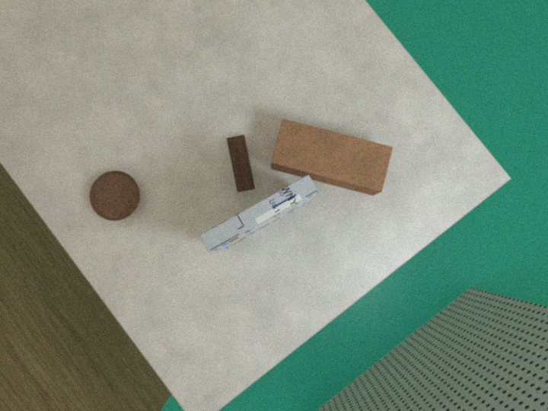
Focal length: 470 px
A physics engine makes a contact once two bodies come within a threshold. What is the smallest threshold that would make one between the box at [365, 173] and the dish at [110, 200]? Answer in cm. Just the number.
21.3
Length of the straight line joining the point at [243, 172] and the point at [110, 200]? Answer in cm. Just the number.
21.9
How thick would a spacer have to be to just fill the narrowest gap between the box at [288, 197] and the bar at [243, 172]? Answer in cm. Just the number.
3.8
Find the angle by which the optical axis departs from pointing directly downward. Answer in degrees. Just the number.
4
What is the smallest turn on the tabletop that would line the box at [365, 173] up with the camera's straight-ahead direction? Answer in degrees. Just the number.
74
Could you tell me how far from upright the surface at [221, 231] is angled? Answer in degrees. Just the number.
90
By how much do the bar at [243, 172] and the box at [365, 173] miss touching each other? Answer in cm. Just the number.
3.2
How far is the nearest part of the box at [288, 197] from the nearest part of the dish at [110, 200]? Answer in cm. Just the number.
13.6
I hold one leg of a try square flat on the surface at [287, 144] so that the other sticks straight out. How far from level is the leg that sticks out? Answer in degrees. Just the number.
90
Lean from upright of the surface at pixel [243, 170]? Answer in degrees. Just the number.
90
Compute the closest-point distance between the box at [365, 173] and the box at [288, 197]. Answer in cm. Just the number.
2.2
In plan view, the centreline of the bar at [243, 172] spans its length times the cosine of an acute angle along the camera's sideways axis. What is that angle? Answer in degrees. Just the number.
79
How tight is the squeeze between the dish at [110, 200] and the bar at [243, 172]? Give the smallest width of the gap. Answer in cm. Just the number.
15.2
